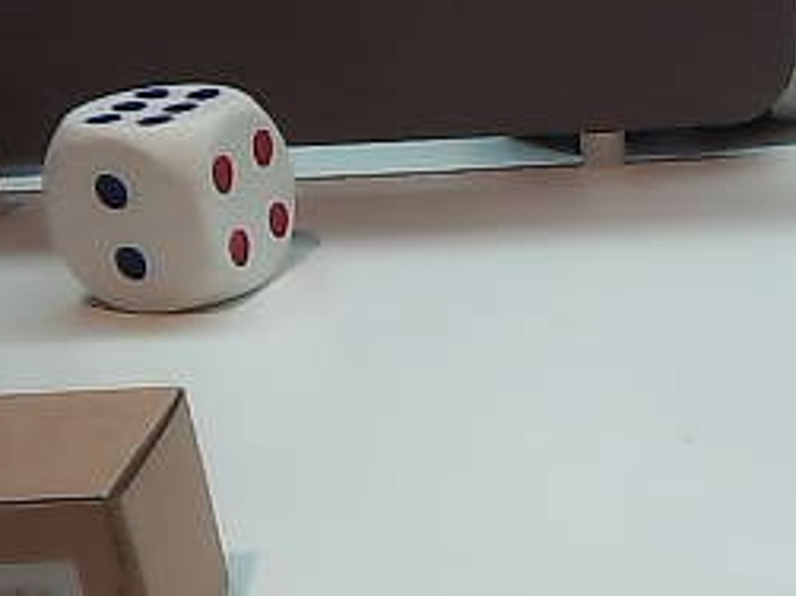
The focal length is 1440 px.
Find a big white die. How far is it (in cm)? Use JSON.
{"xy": [163, 175], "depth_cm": 60.0}
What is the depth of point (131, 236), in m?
0.62
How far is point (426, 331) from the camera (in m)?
0.59
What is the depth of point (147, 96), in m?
0.65
